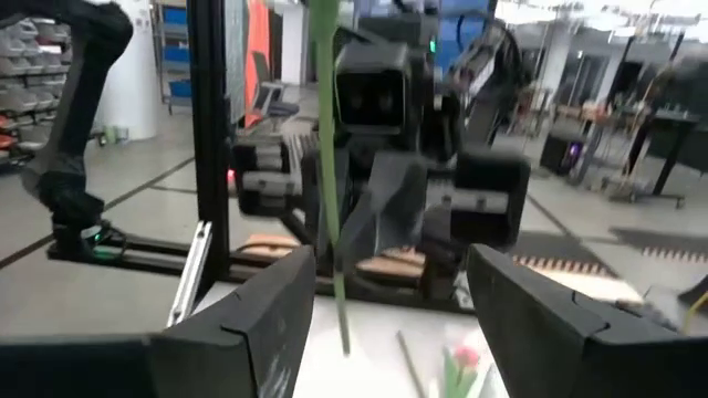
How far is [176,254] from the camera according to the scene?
61.4cm

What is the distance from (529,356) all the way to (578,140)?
17.270 feet

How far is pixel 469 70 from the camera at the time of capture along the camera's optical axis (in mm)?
408

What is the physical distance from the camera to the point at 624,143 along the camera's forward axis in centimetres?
444.4

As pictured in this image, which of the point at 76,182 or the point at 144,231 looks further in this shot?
the point at 144,231

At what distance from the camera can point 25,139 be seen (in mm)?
3031

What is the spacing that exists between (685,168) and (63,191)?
19.651 feet

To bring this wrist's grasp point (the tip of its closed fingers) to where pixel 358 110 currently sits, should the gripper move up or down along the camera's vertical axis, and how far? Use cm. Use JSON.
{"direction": "up", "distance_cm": 7.5}

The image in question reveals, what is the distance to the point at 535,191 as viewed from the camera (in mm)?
4012

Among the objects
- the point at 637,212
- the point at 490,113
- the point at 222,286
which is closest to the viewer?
the point at 490,113

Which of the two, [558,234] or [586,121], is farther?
[586,121]

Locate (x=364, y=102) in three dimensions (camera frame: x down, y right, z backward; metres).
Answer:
(-0.060, 0.004, -0.219)

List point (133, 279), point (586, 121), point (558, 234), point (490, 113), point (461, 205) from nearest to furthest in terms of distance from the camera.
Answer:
point (461, 205) → point (490, 113) → point (133, 279) → point (558, 234) → point (586, 121)

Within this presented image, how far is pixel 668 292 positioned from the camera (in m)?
2.307

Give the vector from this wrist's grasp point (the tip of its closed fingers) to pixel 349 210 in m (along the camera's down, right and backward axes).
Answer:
(-0.013, -0.016, -0.090)

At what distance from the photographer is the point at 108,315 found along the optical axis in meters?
1.534

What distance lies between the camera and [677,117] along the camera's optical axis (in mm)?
3745

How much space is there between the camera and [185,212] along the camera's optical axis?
8.690ft

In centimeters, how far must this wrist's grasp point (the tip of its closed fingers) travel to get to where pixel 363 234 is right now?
6.1

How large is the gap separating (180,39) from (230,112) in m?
5.022

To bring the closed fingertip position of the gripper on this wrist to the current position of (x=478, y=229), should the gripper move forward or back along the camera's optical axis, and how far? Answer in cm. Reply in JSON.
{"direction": "forward", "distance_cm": 10.4}

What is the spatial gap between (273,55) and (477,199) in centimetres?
519.3

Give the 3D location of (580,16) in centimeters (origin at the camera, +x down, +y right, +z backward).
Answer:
(-232.2, 278.7, -445.8)

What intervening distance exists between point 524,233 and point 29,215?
3.539 m

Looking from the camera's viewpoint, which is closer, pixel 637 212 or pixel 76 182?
pixel 76 182

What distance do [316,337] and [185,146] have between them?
4.255m

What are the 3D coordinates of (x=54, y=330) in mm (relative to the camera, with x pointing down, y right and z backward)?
(525, -1232, -1434)
